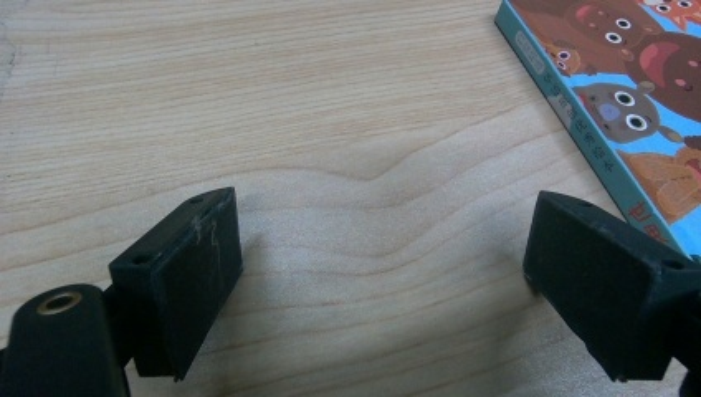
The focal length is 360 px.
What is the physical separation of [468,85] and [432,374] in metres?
0.099

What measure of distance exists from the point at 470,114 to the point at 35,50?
6.67 inches

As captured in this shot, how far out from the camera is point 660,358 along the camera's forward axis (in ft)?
0.200

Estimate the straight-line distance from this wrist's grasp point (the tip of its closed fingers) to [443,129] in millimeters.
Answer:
39

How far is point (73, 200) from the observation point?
11.1 cm

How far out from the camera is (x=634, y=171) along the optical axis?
0.342ft

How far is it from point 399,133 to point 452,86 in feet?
0.097

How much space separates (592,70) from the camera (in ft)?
0.401

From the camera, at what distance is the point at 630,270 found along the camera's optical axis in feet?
0.200

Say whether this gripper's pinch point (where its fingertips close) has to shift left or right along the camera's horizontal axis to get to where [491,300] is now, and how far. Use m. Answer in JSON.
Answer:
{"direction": "right", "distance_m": 0.029}

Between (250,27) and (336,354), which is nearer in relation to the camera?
(336,354)

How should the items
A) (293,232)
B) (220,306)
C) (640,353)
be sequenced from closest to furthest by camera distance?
(640,353)
(220,306)
(293,232)

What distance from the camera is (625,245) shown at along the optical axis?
0.205ft

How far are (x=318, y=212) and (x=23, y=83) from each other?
0.406 ft

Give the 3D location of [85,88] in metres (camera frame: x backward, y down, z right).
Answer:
(-0.132, -0.041, -0.098)

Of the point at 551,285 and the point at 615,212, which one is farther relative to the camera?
the point at 615,212

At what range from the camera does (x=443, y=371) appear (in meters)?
0.090

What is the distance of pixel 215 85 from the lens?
0.434 ft

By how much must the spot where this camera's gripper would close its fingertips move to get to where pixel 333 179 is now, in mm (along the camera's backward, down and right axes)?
(-1, -14, -15)

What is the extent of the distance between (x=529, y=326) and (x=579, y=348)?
0.013 m

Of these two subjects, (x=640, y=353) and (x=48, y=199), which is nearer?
(x=640, y=353)

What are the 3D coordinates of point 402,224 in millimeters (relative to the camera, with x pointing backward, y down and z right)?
(-107, 7, 16)

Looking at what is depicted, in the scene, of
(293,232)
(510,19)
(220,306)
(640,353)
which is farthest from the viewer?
(510,19)

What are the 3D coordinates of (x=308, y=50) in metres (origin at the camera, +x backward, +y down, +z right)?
(-0.140, -0.058, -0.017)

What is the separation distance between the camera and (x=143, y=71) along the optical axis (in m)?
0.136

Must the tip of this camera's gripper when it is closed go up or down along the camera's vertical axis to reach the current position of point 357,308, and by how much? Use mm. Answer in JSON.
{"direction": "down", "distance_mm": 22}
